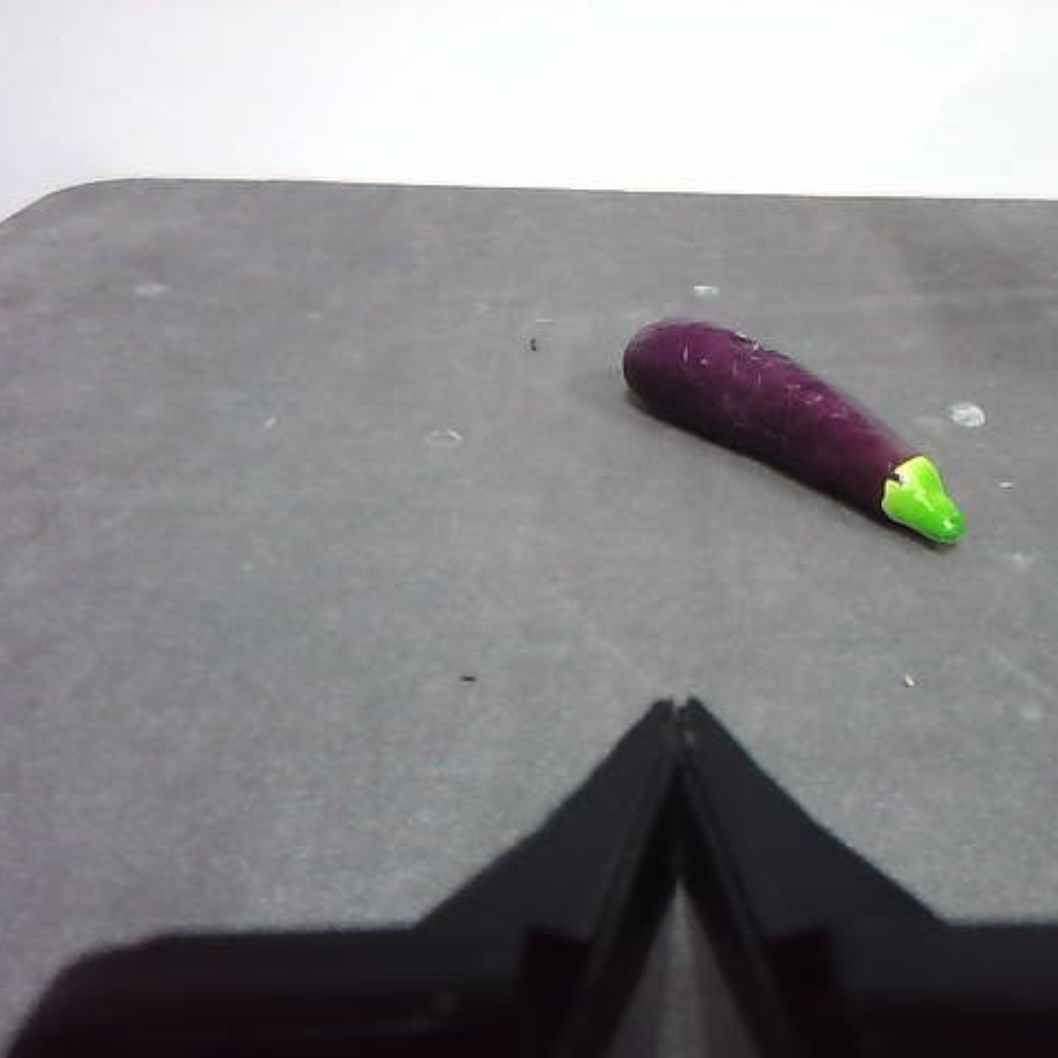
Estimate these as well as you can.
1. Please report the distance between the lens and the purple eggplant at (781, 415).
389 mm
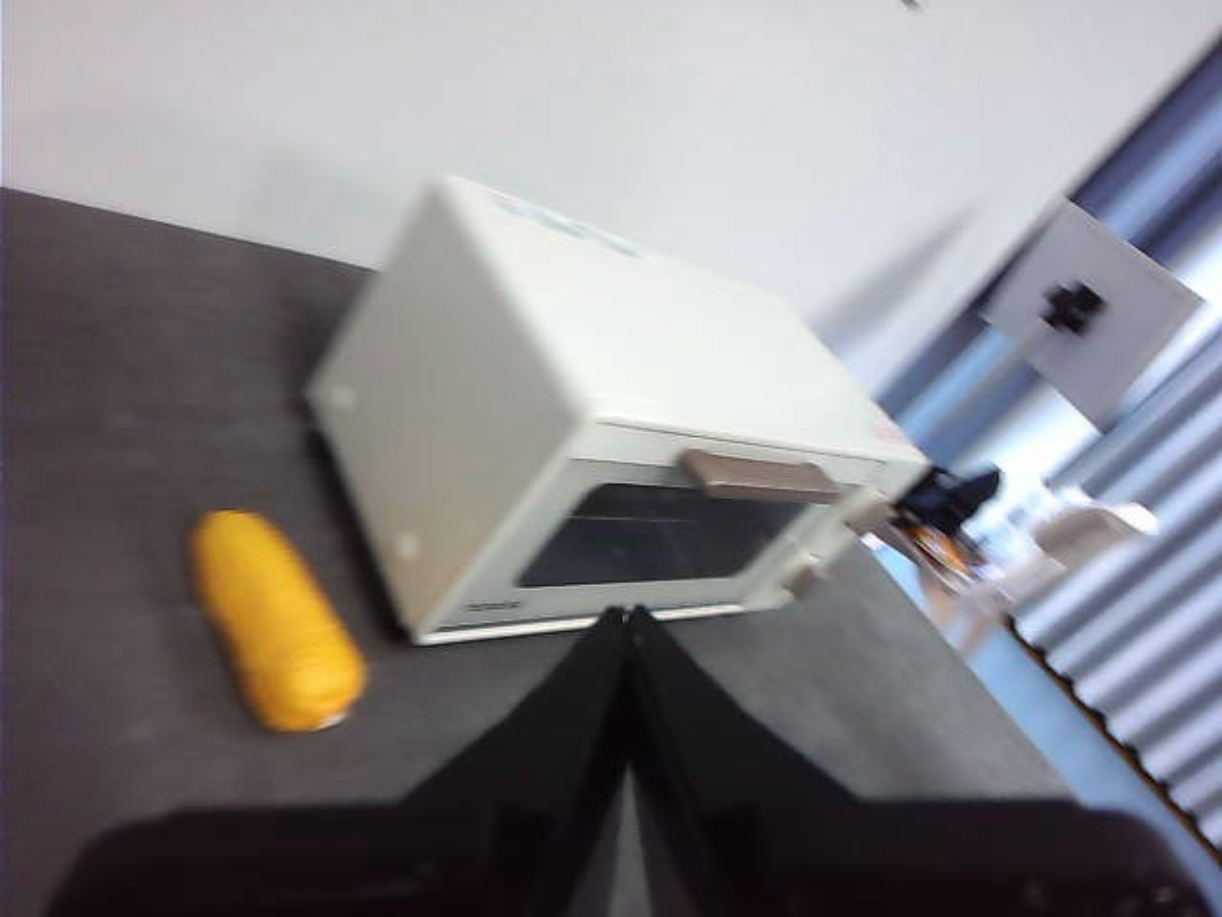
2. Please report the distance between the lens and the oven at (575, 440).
408 mm
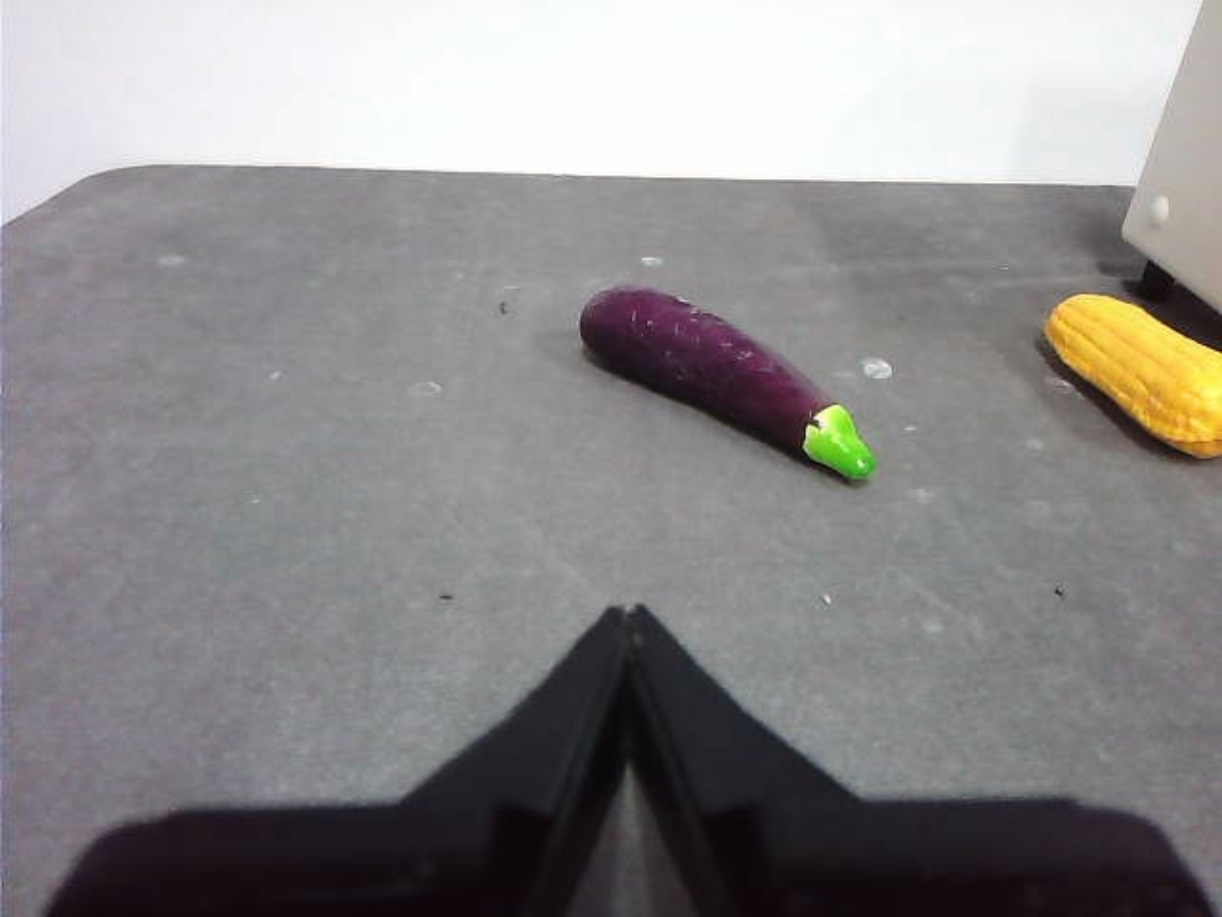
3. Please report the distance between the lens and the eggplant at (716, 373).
390 mm
